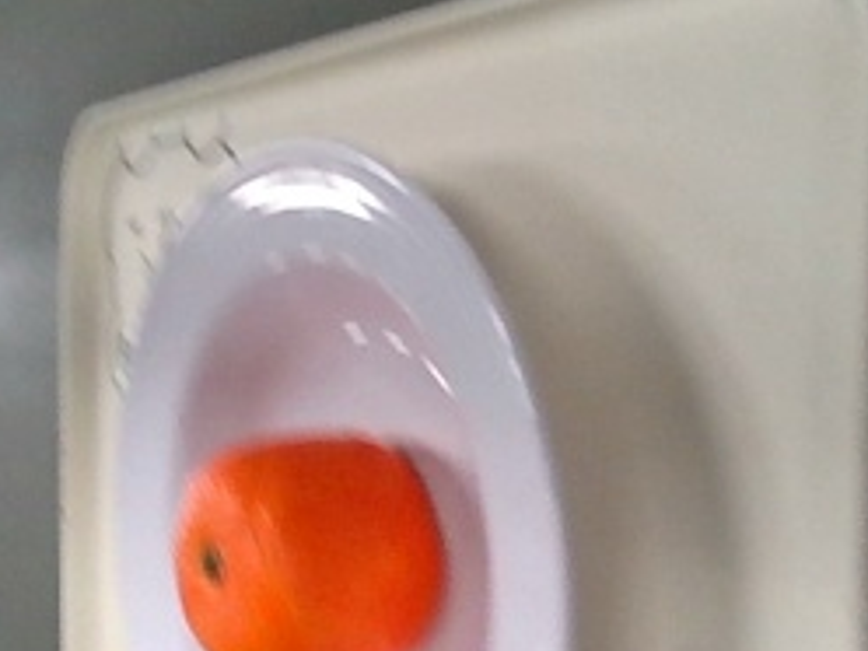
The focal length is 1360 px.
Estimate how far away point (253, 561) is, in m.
0.331
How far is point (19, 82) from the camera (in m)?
0.622
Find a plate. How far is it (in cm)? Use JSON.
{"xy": [323, 302], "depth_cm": 38.4}
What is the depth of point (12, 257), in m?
0.633
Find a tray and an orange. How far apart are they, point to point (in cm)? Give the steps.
Tray: pixel (649, 127), depth ≈ 30.3 cm
Orange: pixel (306, 547), depth ≈ 33.3 cm
Offset across the image ≈ 12.5 cm
Depth offset = 33.3 - 30.3 = 3.0 cm
Straight-line distance = √(offset across the image² + depth offset²) = √(12.5² + 3.0²) = 12.9 cm
